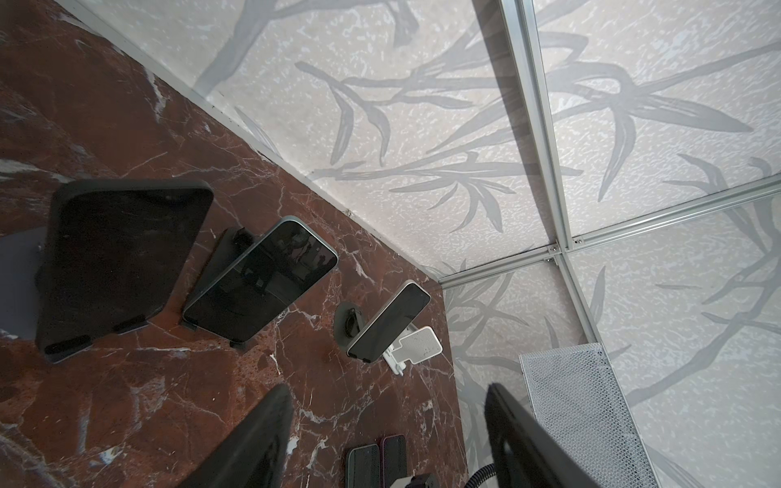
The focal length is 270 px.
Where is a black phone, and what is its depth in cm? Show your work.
Location: (289, 260)
Opposite edges: (207, 329), (316, 235)
Span in pixels = √((316 − 207)² + (329 − 235)²) = 144 px
True span ≈ 14.5 cm
Depth = focal length × true span / span in pixels = 270 × 14.5 / 144 = 27.2 cm
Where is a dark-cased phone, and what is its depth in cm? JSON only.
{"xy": [362, 466], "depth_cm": 40.0}
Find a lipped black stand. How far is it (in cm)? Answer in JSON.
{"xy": [237, 238], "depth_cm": 34.3}
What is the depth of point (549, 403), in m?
0.644
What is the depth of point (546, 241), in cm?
80.2
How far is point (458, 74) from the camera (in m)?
0.397
